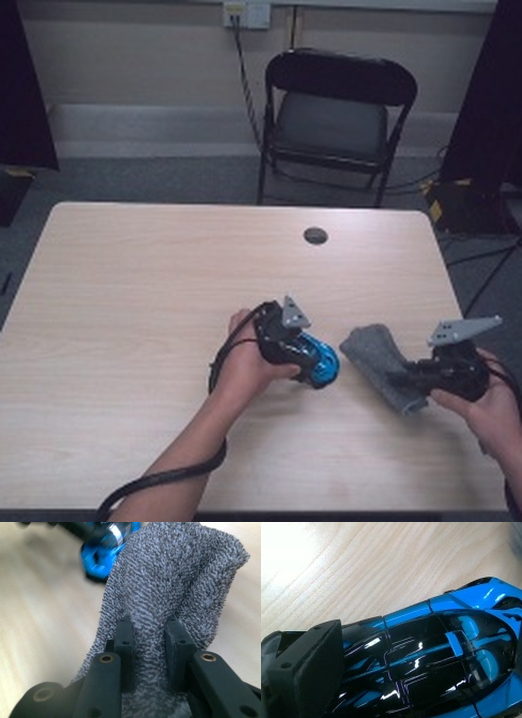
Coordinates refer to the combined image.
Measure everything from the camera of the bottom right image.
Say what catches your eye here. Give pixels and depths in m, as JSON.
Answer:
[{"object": "blue toy car", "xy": [438, 668], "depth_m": 0.092}]

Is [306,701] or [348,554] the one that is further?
[348,554]

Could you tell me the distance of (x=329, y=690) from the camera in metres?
0.077

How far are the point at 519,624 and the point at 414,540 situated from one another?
0.103 meters

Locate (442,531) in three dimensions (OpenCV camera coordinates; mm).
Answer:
(39, -68, 174)

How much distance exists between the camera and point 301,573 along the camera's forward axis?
17.0cm

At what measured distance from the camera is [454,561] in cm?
15.9

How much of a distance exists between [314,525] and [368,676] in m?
0.152

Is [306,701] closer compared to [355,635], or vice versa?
[306,701]

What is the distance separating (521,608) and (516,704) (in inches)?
1.85

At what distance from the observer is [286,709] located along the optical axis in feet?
0.203

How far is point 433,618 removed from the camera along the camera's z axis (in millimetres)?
109

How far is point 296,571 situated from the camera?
0.171 meters

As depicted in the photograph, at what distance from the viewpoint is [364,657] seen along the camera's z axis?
9.2 cm

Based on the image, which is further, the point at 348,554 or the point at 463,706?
the point at 348,554

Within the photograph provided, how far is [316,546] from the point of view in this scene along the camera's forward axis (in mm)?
182

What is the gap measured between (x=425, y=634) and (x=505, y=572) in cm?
8.6

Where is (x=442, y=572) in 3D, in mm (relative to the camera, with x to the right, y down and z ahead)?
(35, -32, 155)
